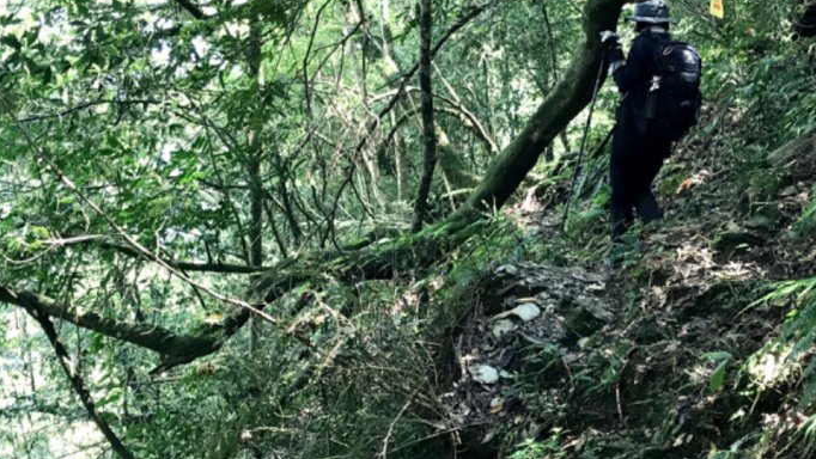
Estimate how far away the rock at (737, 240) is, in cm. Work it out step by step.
Edges: (714, 244), (766, 238)
True size ≈ 36.6 cm
Apparent size = √((766 − 714)² + (244 − 238)²) = 52 px
Focal length ≈ 910 px
Distance from the camera = focal length × true size ÷ apparent size = 910 × 36.6 ÷ 52 = 640.5 cm
